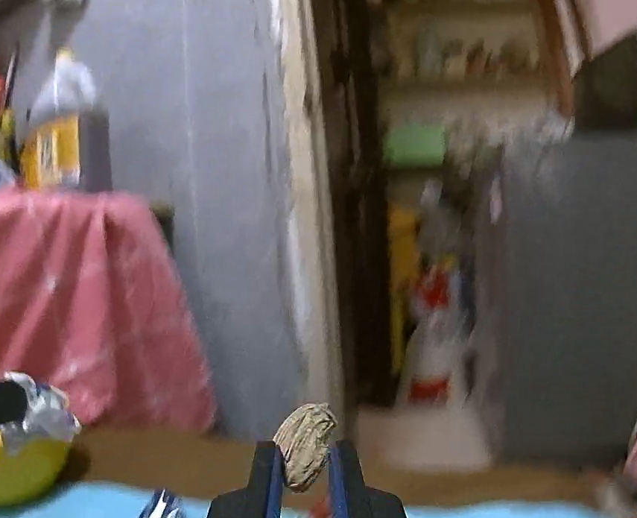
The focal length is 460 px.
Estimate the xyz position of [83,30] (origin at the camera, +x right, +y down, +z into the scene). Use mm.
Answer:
(-461, -489, 764)

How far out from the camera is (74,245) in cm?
49.6

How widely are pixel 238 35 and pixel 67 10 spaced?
439 millimetres

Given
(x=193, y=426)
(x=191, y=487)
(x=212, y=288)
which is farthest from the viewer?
(x=212, y=288)

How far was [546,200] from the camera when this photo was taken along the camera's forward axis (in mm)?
924

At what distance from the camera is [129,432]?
0.388 meters

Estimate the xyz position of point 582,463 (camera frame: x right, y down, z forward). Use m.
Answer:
(0.698, 0.494, 0.955)

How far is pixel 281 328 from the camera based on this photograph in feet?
2.368

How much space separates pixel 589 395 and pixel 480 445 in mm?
399

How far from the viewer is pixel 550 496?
0.217m

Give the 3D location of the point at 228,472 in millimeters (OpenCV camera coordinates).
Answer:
(-66, 154, 303)

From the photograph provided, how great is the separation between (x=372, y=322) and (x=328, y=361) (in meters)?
0.806

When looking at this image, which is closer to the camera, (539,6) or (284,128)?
(284,128)

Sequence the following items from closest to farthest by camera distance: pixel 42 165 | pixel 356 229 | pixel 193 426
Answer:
pixel 42 165 → pixel 193 426 → pixel 356 229

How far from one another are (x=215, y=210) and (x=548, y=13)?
68.59 inches

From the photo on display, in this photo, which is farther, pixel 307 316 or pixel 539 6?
pixel 539 6

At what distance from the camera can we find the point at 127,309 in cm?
57.6

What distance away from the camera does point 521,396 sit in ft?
3.266

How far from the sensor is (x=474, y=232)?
1414 millimetres

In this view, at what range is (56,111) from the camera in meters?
0.554

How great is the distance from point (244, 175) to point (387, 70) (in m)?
1.394

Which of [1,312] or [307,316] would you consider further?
[307,316]

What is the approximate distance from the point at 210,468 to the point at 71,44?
2.883ft
